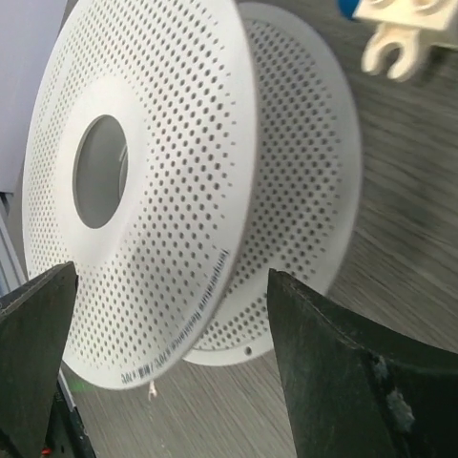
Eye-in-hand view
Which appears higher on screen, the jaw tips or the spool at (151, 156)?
the spool at (151, 156)
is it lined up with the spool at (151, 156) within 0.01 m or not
no
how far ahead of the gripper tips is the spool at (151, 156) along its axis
0.042 m
